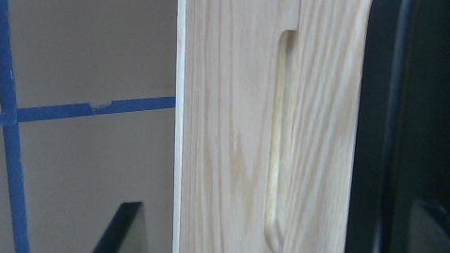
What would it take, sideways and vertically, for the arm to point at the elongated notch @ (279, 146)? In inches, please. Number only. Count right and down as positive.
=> [+0.2, +0.0]
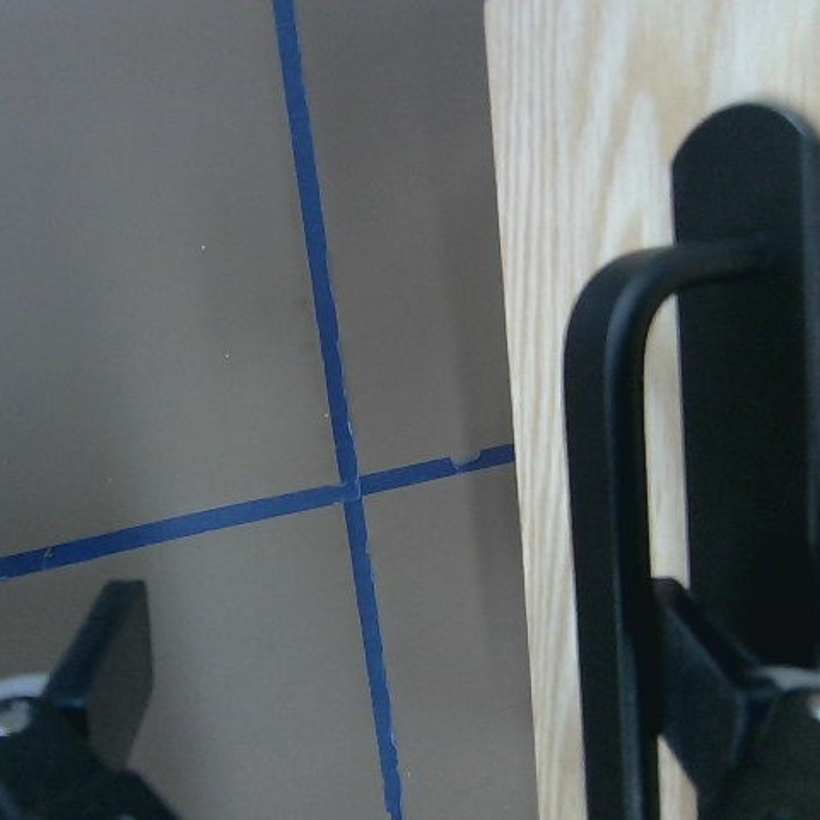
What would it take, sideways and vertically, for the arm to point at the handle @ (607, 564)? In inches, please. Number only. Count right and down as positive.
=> [+1.4, -0.7]
